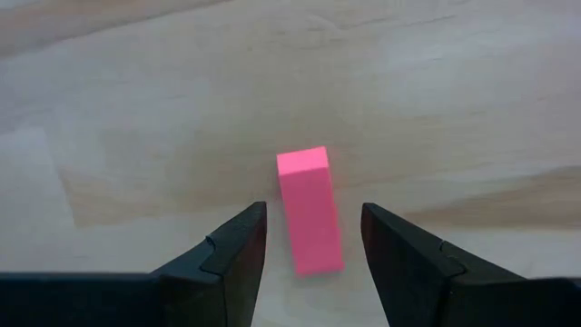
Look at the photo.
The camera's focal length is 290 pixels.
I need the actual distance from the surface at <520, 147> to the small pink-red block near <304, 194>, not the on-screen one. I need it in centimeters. 8.9 centimetres
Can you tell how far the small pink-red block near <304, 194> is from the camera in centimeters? 11.2 centimetres
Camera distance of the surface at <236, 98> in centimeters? 11.4 centimetres
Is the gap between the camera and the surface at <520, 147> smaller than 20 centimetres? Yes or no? yes
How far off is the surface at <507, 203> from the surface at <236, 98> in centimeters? 11.9 centimetres
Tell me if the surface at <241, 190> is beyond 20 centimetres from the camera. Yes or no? no
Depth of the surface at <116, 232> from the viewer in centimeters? 12.9 centimetres
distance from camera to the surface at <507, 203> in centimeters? 12.2 centimetres
